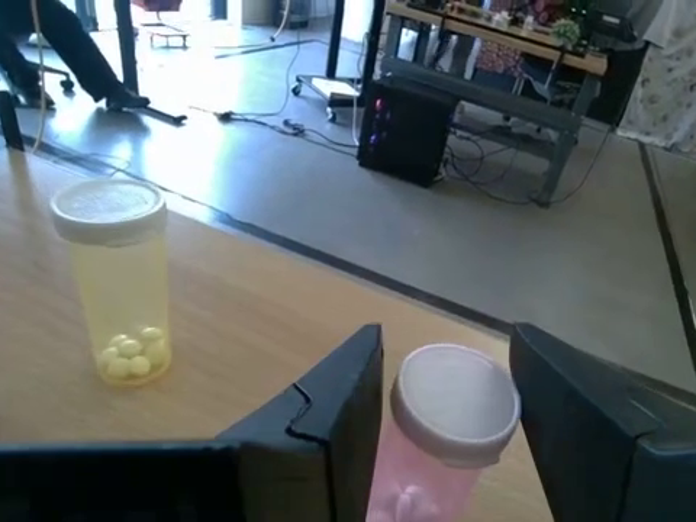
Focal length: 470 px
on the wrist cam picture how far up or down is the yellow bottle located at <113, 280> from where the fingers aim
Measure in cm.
up by 0.5
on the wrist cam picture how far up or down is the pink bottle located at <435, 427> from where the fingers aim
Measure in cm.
down by 0.5
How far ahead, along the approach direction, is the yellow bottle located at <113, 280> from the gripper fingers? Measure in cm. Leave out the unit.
2.3
